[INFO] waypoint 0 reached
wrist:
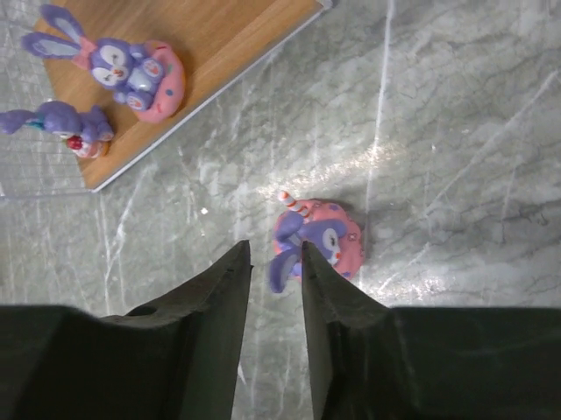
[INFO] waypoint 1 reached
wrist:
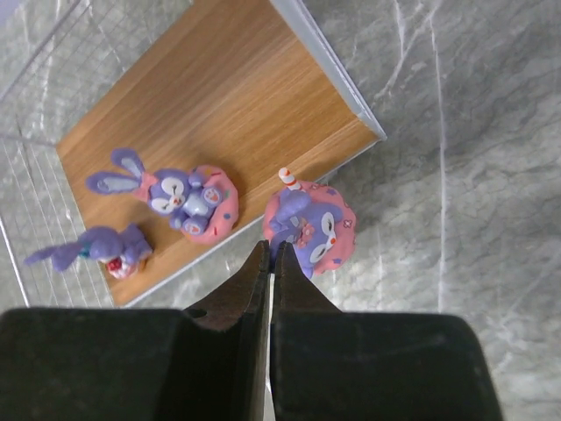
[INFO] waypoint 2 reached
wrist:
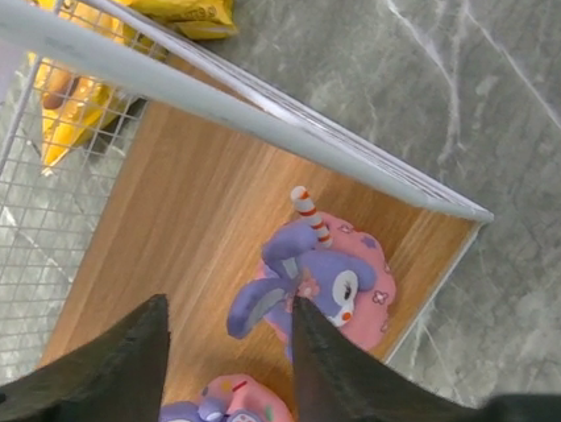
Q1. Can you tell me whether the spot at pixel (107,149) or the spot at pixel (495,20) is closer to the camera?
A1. It's the spot at pixel (495,20).

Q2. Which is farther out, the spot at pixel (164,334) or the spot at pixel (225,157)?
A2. The spot at pixel (225,157), it's more distant.

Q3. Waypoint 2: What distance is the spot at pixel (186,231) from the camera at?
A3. Estimated at 27.6cm.

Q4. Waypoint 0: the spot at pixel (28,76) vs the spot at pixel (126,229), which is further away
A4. The spot at pixel (28,76) is more distant.

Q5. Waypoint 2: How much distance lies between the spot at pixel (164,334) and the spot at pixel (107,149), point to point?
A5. Around 23.5cm.

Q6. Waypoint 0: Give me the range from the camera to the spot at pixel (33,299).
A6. 47.6cm.

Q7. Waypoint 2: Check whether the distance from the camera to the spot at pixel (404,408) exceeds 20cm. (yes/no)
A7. no

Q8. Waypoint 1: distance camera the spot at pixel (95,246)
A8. It's 26.9cm away.

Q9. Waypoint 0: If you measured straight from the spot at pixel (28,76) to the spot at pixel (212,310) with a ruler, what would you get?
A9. Around 47.8cm.

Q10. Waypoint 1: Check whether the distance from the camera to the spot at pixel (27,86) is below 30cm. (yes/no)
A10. no

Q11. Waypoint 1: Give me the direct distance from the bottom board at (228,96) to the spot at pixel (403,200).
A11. Around 16.0cm, point to point.

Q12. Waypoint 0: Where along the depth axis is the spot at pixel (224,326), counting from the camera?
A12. About 8.5cm.

